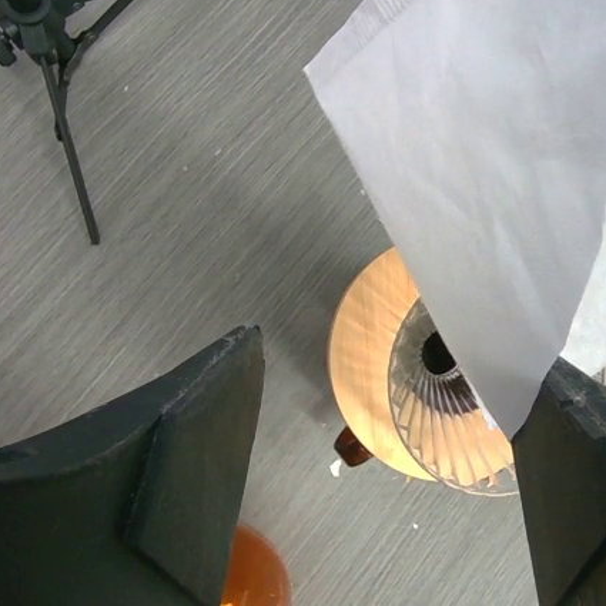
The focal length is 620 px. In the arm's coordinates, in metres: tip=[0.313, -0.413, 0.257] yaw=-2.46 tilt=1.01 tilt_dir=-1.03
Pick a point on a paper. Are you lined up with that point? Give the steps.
Paper: at (481, 74)
Spot straight below the gripper: (301, 343)
Offset right in the picture ≈ 0.007 m
Offset up in the picture ≈ 0.046 m
Picture right, in the arm's axes = (cos(yaw), sin(yaw)) = (cos(-2.46), sin(-2.46)) = (-0.777, -0.630)
Picture up, in the arm's axes = (-sin(yaw), cos(yaw)) = (0.630, -0.777)
Move = offset right * picture right + offset up * picture up = 0.007 * (-0.777, -0.630) + 0.046 * (0.630, -0.777) = (0.024, -0.040) m
New position = tip + move = (0.313, -0.413) + (0.024, -0.040) = (0.337, -0.453) m
Length of the move = sqrt(0.024^2 + (-0.040)^2) = 0.047 m
Lined up (within 0.02 m)? 0.047 >= 0.02, so no
